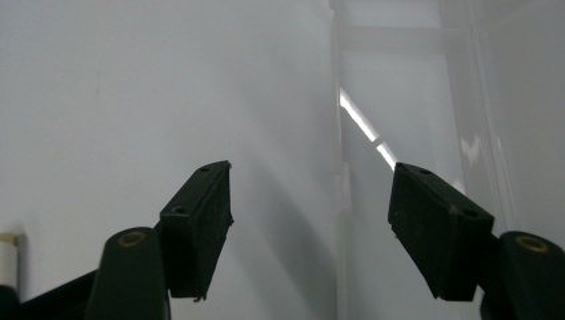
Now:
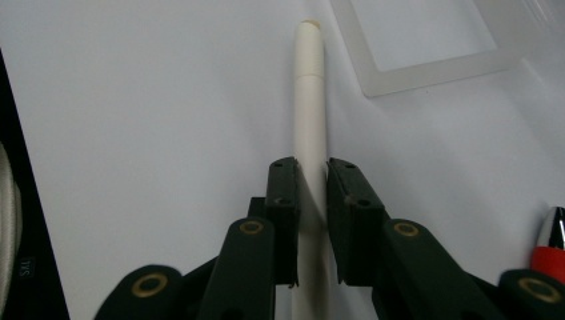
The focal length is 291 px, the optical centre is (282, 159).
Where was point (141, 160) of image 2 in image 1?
out of view
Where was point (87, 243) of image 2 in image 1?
out of view
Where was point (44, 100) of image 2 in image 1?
out of view
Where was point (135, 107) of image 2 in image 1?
out of view
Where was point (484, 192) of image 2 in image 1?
out of view
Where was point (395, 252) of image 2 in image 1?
on the gripper
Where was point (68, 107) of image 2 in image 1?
out of view
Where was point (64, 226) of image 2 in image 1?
out of view
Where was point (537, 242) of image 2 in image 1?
out of view
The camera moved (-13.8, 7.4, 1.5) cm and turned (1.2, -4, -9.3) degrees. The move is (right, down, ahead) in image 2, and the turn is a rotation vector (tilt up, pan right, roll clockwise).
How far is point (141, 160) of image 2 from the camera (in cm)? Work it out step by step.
Match in image 1: out of view, so can't triangulate
Depth ≈ 12.0 cm
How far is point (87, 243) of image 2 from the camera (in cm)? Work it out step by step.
Match in image 1: out of view, so can't triangulate
Depth ≈ 11.1 cm
